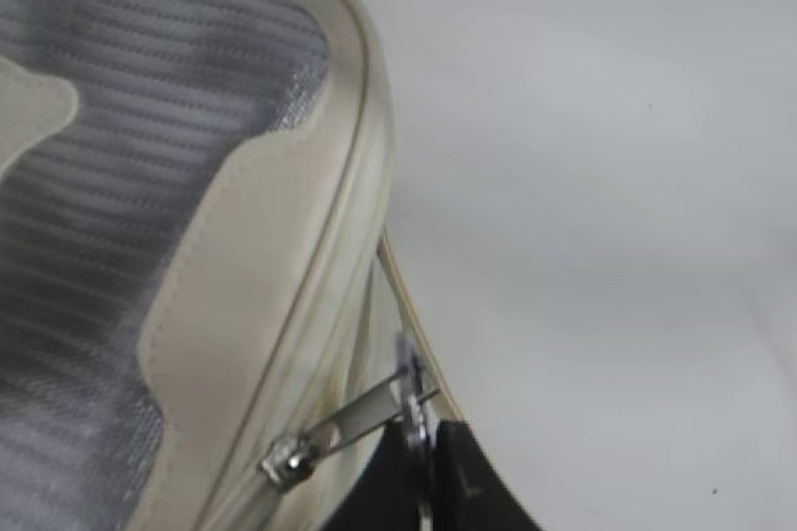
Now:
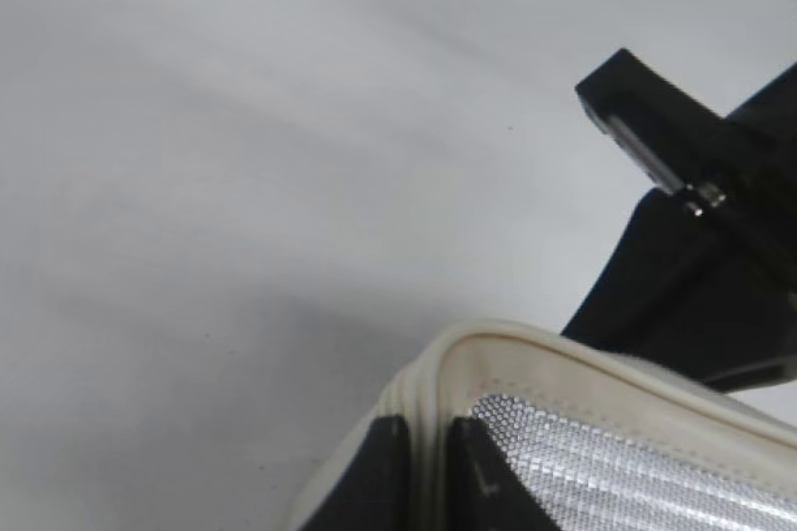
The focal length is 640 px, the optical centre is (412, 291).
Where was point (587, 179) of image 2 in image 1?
out of view
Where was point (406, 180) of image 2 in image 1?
out of view
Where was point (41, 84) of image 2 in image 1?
out of view
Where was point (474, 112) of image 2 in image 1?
out of view
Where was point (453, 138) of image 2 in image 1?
out of view
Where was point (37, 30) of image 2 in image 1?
out of view
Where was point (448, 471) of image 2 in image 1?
on the gripper
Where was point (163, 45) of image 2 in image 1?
out of view
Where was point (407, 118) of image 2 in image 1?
out of view
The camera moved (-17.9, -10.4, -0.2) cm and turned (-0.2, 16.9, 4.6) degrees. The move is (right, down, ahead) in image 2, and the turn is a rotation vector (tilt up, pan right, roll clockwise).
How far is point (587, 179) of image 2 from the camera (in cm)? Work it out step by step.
Match in image 1: out of view, so can't triangulate
Depth: about 35.3 cm
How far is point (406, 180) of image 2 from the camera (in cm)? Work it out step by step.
Match in image 1: out of view, so can't triangulate
Depth: about 32.5 cm
